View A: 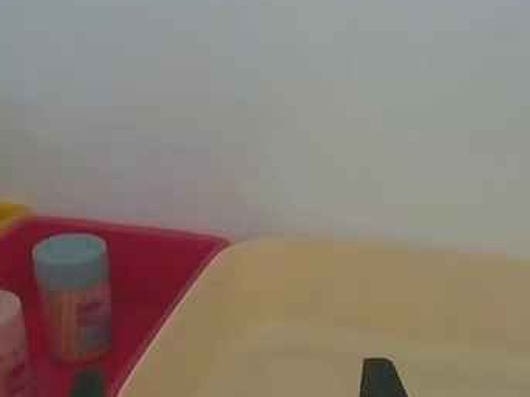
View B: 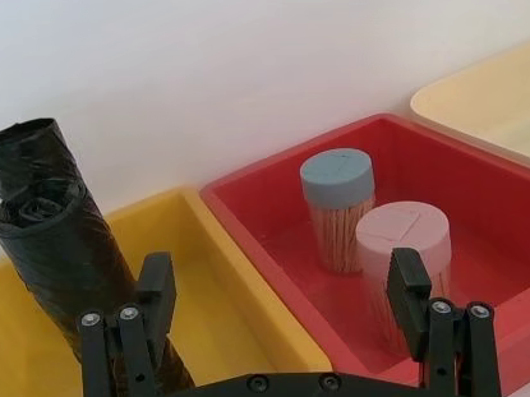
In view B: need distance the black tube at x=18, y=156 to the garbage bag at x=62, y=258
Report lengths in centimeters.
10.6
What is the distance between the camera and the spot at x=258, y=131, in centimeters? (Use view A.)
44.4
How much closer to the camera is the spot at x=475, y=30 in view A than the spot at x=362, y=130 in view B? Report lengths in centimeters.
7.1
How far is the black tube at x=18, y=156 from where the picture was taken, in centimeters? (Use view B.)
28.2
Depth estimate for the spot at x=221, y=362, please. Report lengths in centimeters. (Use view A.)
40.6
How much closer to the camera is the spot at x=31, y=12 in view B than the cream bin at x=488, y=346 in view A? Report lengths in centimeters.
10.3
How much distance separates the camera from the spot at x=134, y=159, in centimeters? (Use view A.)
47.3
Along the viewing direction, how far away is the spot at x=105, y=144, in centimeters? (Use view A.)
47.5
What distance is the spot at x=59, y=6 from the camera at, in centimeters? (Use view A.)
44.7
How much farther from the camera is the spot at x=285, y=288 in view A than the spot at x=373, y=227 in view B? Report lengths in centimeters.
15.7
